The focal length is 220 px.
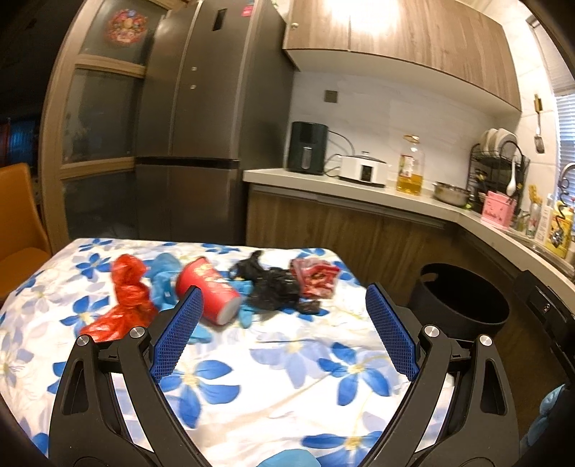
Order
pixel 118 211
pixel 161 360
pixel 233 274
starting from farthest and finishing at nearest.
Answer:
1. pixel 118 211
2. pixel 233 274
3. pixel 161 360

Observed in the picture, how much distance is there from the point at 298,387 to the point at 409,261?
861 millimetres

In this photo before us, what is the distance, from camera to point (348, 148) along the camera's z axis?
1314mm

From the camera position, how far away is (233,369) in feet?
0.702

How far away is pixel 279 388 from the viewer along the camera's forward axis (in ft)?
0.646

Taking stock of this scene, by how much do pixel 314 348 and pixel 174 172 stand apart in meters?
1.001

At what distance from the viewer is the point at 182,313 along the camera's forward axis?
8.6cm

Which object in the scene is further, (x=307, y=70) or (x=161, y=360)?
(x=307, y=70)

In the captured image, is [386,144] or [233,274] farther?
[386,144]

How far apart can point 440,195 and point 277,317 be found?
4.061ft

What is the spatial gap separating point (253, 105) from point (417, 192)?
985 millimetres

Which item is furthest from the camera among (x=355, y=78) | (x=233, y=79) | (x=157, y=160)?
(x=355, y=78)

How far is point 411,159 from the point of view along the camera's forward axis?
40.61 inches

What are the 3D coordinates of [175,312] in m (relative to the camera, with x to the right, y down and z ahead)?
(-0.048, 0.037, 0.083)

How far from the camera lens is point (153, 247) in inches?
18.78

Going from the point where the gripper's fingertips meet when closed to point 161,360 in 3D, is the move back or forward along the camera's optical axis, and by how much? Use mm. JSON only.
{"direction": "back", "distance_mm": 69}

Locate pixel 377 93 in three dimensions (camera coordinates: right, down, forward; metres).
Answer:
(0.618, -0.903, 1.165)

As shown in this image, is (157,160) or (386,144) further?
(386,144)

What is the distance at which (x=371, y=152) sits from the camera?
1289 mm

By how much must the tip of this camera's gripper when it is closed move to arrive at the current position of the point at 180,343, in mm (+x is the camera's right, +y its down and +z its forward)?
(-46, 16, -51)

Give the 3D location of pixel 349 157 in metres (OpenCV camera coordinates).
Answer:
(0.341, -0.372, 1.075)

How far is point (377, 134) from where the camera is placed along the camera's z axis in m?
1.248

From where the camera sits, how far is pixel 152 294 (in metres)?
0.236

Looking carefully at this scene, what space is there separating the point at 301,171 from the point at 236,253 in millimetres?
787

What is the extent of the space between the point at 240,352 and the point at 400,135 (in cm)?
147.4

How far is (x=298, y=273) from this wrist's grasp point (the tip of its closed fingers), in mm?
294

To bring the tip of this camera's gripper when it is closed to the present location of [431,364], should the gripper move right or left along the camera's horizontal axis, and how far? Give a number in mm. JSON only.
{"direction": "right", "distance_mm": 50}
